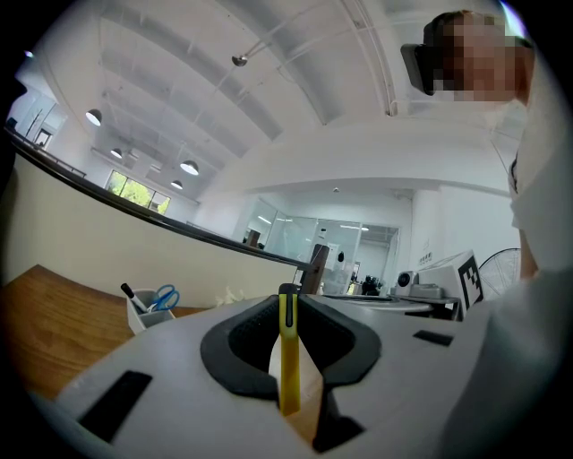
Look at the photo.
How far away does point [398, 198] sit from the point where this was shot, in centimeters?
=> 269 centimeters, roughly.
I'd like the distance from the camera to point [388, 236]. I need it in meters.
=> The camera is 3.43 meters from point [388, 236].
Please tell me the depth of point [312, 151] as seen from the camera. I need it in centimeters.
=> Close to 211 centimeters.
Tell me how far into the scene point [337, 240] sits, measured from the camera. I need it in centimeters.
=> It's roughly 337 centimeters from the lens.
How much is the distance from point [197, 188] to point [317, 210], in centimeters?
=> 516 centimeters
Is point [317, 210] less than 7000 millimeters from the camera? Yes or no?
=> yes
